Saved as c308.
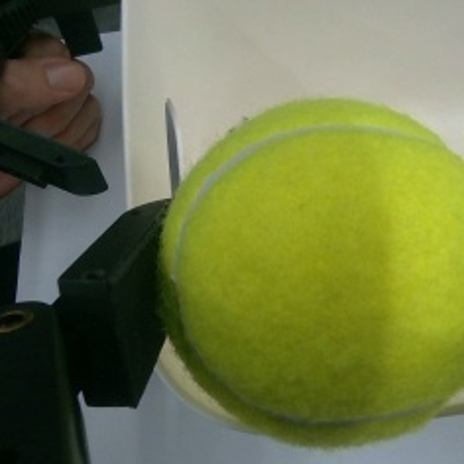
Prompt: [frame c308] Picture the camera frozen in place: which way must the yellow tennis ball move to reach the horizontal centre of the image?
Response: left

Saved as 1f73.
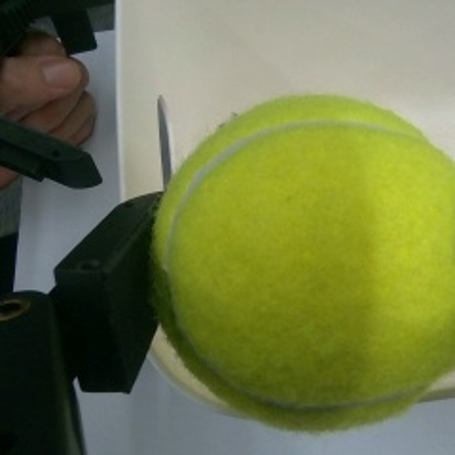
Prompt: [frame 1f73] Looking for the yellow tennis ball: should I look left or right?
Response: right

